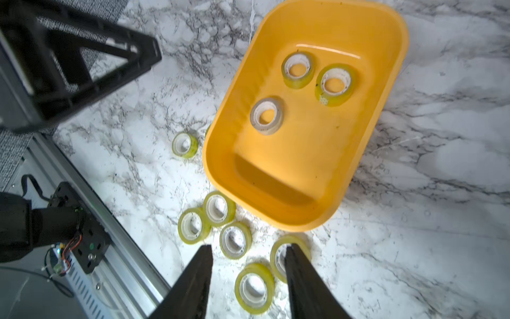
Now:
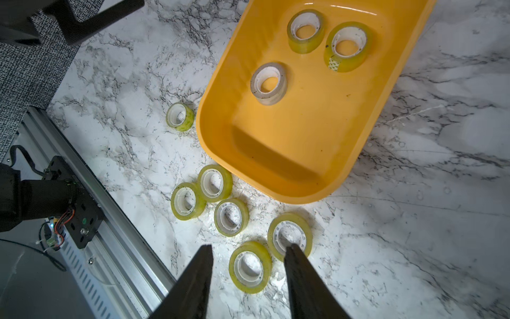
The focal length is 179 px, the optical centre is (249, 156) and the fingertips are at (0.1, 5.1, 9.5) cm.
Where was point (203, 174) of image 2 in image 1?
[208, 199]
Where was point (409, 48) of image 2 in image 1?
[389, 87]
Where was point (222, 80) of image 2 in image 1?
[226, 112]
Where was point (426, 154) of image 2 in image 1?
[407, 180]
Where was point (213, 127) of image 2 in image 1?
[217, 155]
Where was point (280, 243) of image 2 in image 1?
[281, 265]
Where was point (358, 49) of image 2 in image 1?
[345, 87]
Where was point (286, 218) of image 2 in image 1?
[286, 241]
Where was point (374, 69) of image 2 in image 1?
[359, 105]
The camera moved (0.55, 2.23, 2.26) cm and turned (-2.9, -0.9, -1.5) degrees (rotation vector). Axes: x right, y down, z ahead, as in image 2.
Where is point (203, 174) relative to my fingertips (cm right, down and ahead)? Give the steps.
Same point in image 1: (208, 199)
Lens distortion: small, but non-square pixels can throw off triangulation
Depth ≈ 24.5 cm
Right of the camera ≈ -6.3 cm
Down from the camera ≈ 2.3 cm
Offset = (right, down, depth) - fingertips = (-6.3, 2.3, 24.5) - (0.1, 5.1, 9.5) = (-6.4, -2.8, 15.0) cm
Would closing now pinch that exact spot? no
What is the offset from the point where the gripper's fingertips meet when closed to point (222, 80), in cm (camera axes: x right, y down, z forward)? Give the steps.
Same point in image 1: (226, 112)
Lens distortion: small, but non-square pixels can throw off triangulation
Depth ≈ 21.1 cm
Right of the camera ≈ -3.2 cm
Down from the camera ≈ -8.3 cm
Offset = (right, down, depth) - fingertips = (-3.2, -8.3, 21.1) - (0.1, 5.1, 9.5) = (-3.3, -13.4, 11.6) cm
Would closing now pinch that exact spot? no
